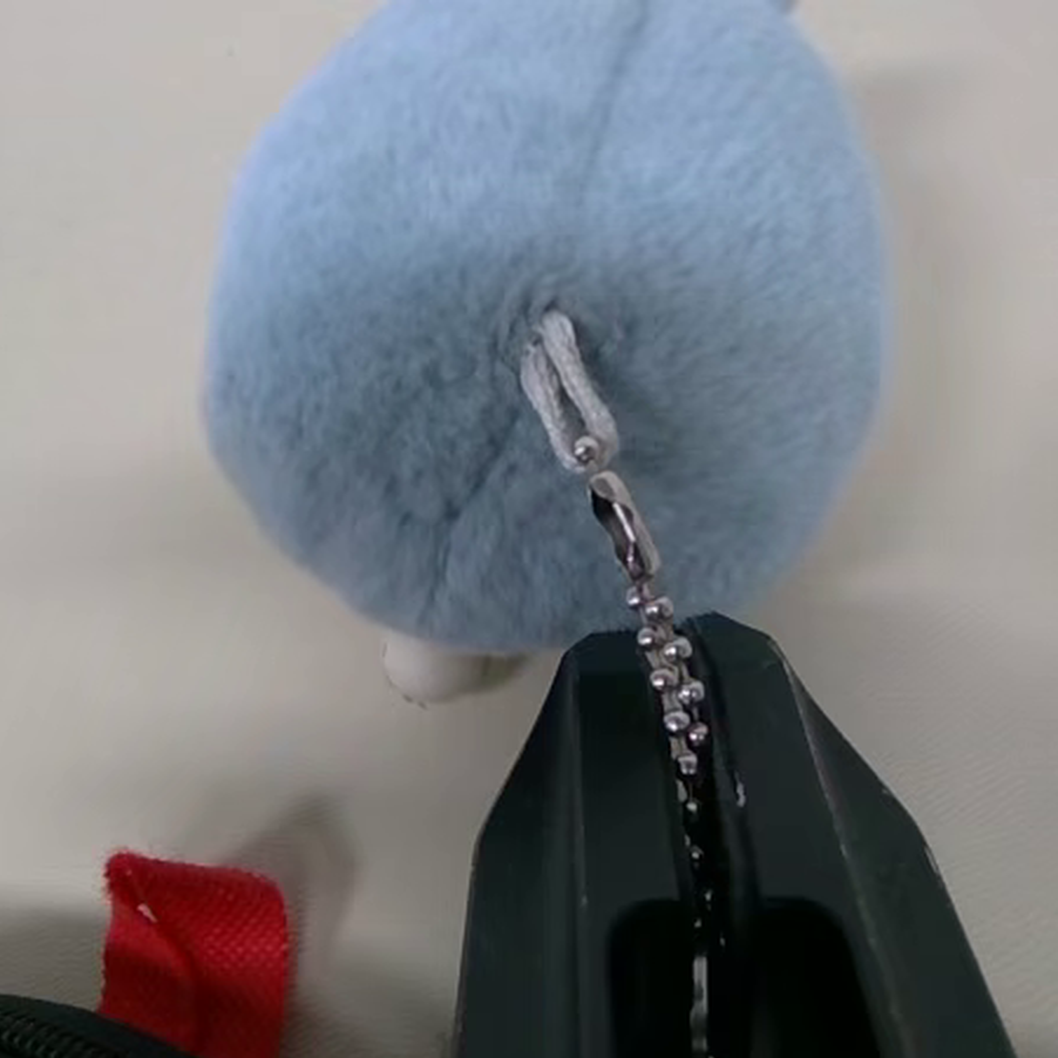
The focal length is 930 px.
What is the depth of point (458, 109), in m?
0.086
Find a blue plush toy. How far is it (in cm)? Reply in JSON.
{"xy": [639, 174], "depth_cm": 8.4}
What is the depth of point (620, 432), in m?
0.084
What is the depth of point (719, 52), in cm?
8.6
